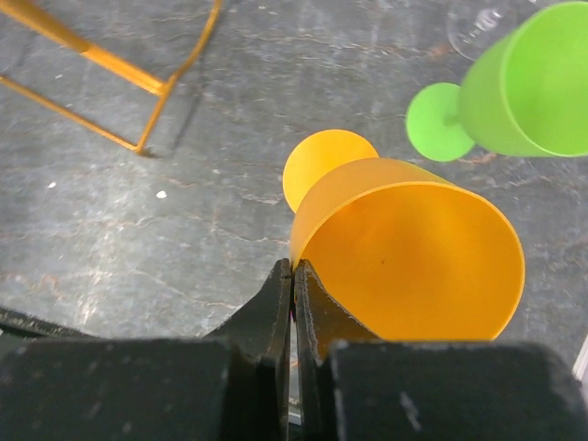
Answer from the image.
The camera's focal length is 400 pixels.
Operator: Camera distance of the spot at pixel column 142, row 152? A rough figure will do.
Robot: 36 centimeters
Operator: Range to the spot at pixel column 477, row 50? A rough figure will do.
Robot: 38 centimeters
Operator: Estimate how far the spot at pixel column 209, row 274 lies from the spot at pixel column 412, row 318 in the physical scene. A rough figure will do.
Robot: 25 centimeters
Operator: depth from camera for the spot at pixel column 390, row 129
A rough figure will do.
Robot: 38 centimeters
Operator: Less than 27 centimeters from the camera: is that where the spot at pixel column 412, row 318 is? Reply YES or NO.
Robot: YES
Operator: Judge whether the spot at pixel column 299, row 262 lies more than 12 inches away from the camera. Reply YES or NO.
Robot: NO
